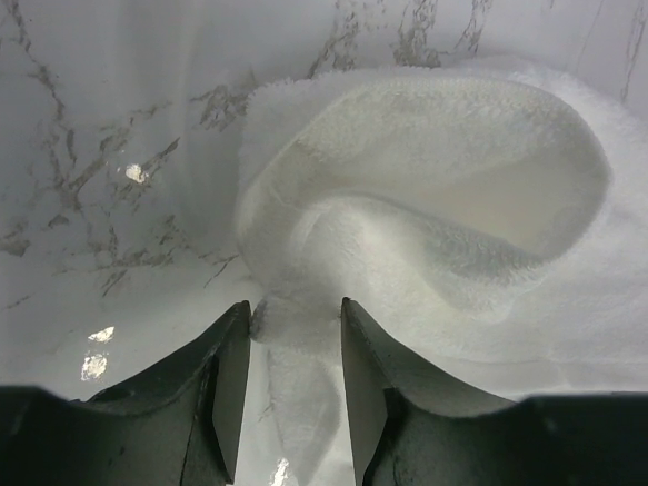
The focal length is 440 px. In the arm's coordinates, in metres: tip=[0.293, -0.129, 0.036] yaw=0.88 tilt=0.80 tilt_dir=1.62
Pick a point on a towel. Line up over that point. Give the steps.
Towel: pixel (464, 198)
Spot straight below the gripper: (271, 298)
Offset right in the picture ≈ 0.092 m
Offset up in the picture ≈ 0.027 m
Picture right, in the arm's axes = (cos(yaw), sin(yaw)) = (cos(0.88), sin(0.88)) = (0.637, 0.771)
Picture up, in the arm's axes = (-sin(yaw), cos(yaw)) = (-0.771, 0.637)
Move = offset right × picture right + offset up × picture up = 0.092 × (0.637, 0.771) + 0.027 × (-0.771, 0.637) = (0.038, 0.088) m
Goal = tip + move = (0.293, -0.129) + (0.038, 0.088) = (0.331, -0.041) m
Length of the move = √(0.038² + 0.088²) = 0.096 m
Lined up before the move (within 0.02 m)? 0.096 ≥ 0.02, so no
